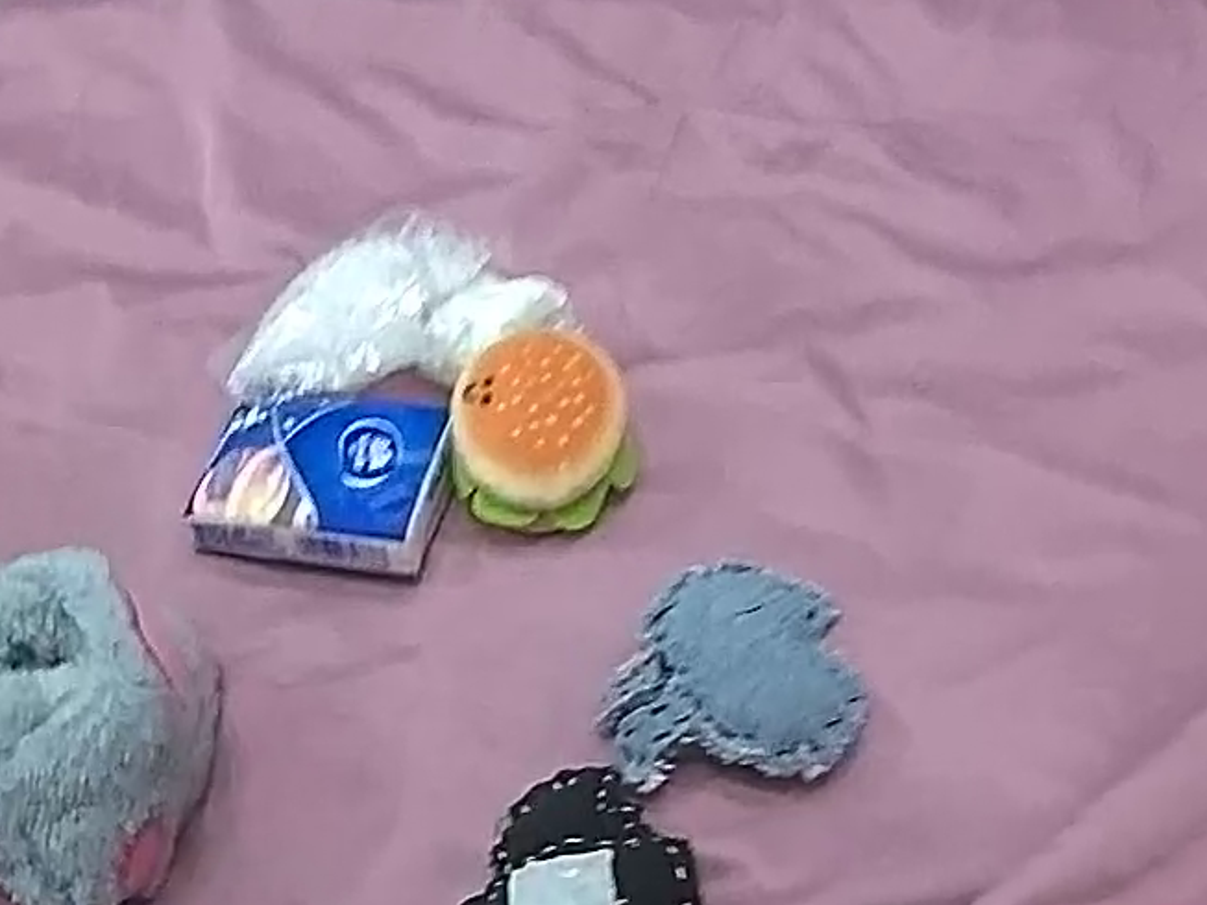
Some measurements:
Input: If you set the burger plush next to the fluffy grey-blue slipper on a table, which would be smaller?
Output: burger plush
Input: Please say whether the fluffy grey-blue slipper appears left or right of the burger plush in the photo.
Output: left
Input: left or right: which way does the fluffy grey-blue slipper go to reach the blue tissue pack?
Output: right
Input: Measured against the white plastic bag at (374, 290), does the fluffy grey-blue slipper sit left or right in the frame?
Output: left
Input: Ignoring left and right, is the fluffy grey-blue slipper up or down from the burger plush in the picture?
Output: down
